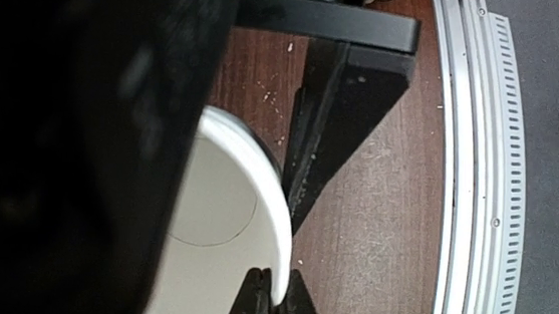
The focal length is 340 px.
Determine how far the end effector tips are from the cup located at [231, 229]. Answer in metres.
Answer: roughly 0.066 m
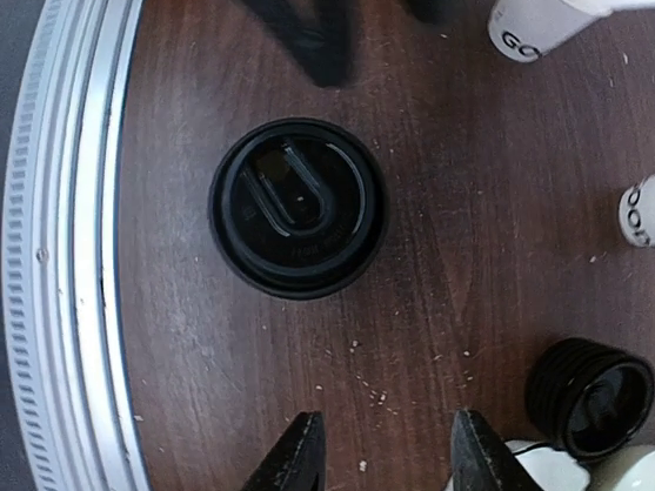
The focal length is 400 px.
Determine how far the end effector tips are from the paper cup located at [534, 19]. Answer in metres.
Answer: roughly 0.317 m
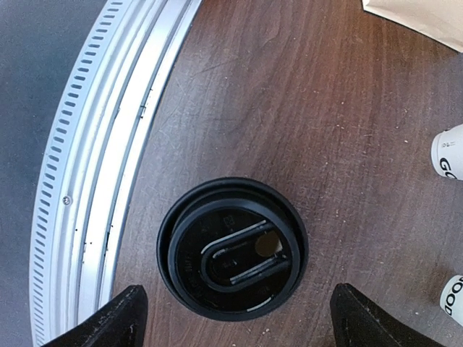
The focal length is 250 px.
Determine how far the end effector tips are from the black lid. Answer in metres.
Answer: roughly 0.037 m
